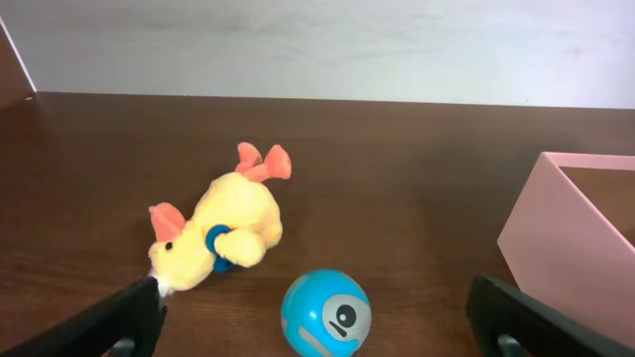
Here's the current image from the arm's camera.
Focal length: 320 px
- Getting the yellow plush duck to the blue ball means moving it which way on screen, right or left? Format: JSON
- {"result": "right"}
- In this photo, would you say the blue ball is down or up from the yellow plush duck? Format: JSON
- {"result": "down"}
